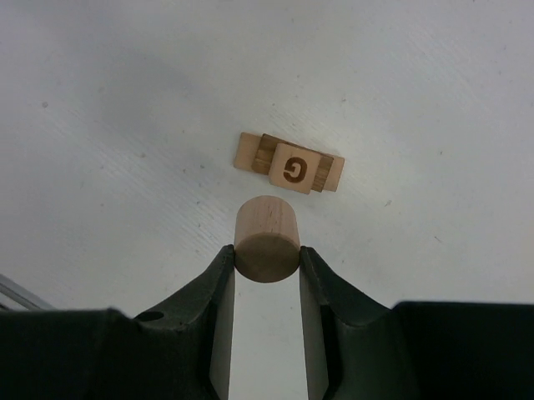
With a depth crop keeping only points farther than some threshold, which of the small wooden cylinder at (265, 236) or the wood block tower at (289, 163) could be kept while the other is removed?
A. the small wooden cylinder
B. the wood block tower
B. the wood block tower

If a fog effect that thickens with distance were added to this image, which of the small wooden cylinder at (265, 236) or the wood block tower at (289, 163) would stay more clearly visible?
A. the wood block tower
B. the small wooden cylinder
B. the small wooden cylinder

